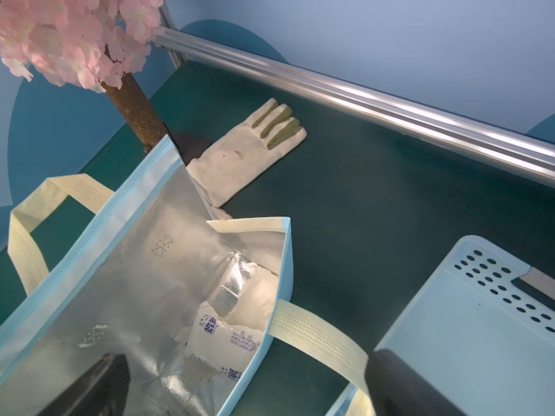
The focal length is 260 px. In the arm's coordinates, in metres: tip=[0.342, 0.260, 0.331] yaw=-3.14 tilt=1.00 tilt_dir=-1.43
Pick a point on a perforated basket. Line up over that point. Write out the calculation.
Perforated basket: at (511, 362)
Spot straight below the gripper: (290, 382)
Gap right in the picture ≈ 0.267 m
Gap up in the picture ≈ 0.021 m
Picture right, in the arm's axes = (cos(yaw), sin(yaw)) = (cos(-3.14), sin(-3.14)) = (-1.000, -0.002)
Picture up, in the arm's axes = (-sin(yaw), cos(yaw)) = (0.002, -1.000)
Move = gap right × picture right + gap up × picture up = 0.267 × (-1.000, -0.002) + 0.021 × (0.002, -1.000) = (-0.267, -0.022) m
New position = tip + move = (0.342, 0.260) + (-0.267, -0.022) = (0.075, 0.238) m
Length of the move = √((-0.267)² + (-0.022)²) = 0.268 m
Lined up before moving (within 0.02 m)? 0.268 ≥ 0.02, so no
